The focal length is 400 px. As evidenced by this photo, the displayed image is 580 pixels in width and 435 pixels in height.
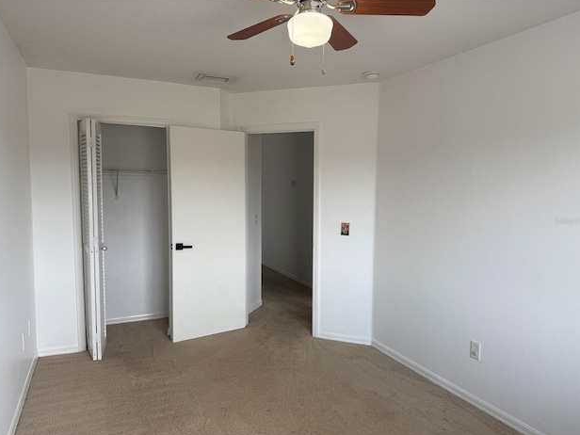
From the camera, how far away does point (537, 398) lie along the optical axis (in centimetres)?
237

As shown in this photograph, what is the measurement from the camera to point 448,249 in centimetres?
292

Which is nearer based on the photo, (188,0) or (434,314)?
(188,0)

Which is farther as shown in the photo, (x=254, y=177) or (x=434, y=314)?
(x=254, y=177)

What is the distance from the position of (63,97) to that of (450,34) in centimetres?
300

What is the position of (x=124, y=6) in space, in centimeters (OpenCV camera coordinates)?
(-87, -111, 212)

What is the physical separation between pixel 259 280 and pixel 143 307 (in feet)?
4.40

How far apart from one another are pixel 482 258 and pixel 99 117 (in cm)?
324

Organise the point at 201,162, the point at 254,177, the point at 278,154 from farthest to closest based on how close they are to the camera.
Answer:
the point at 278,154
the point at 254,177
the point at 201,162

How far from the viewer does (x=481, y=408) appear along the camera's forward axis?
8.78 ft

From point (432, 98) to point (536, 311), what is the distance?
164 cm

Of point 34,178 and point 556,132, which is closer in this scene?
point 556,132

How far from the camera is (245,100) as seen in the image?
13.1 ft

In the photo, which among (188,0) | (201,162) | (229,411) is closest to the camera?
(188,0)

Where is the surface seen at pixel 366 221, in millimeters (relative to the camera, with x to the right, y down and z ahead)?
(702, 39, 3673)

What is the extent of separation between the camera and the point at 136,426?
244 centimetres

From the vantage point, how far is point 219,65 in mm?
3140

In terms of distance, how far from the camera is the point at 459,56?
2786 millimetres

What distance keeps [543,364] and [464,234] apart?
2.97 ft

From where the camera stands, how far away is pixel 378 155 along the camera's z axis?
11.8ft

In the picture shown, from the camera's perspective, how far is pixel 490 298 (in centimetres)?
263

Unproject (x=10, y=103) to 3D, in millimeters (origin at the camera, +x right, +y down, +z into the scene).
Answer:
(-1819, -745, 2618)

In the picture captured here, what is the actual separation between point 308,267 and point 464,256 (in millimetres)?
3184
